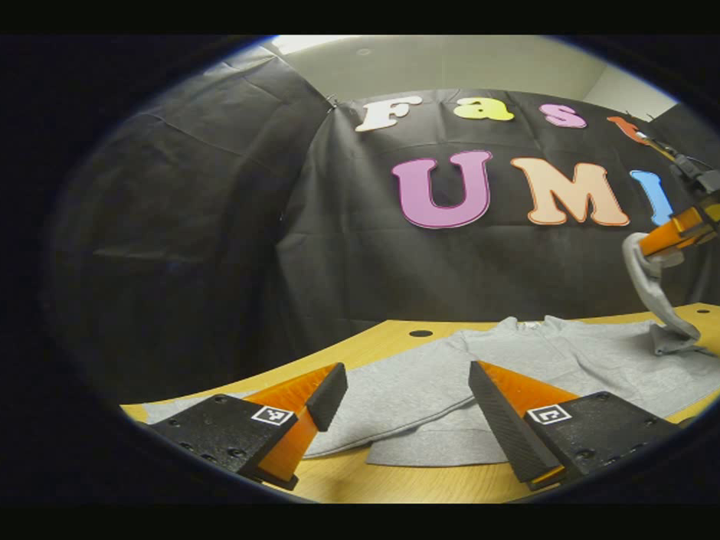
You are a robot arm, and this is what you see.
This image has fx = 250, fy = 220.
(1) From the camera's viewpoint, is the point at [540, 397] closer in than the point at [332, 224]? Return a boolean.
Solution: True
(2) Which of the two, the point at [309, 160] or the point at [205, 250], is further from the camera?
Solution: the point at [309, 160]
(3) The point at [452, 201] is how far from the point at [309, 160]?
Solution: About 52.4 cm apart.
